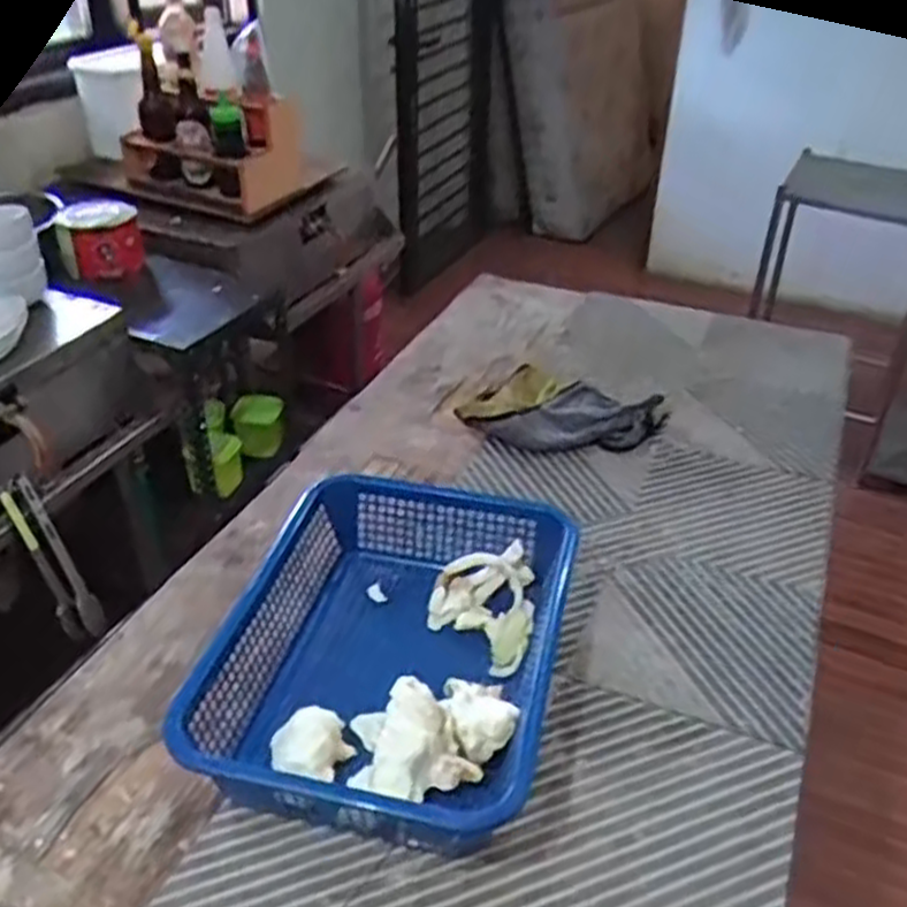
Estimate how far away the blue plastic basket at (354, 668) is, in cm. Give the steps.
Edges: (169, 704), (533, 778)
True span: about 30.4 cm
Span in the image = sqrt((533 - 169)^2 + (778 - 704)^2) = 371 px
Focal length: about 880 px
Depth = focal length * true span / span in the image = 880 * 30.4 / 371 = 72.1 cm
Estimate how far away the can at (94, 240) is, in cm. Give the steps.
Edges: (56, 240), (143, 240)
True span: about 15.9 cm
Span in the image = 143 - 56 = 87 px
Depth = focal length * true span / span in the image = 880 * 15.9 / 87 = 160.8 cm
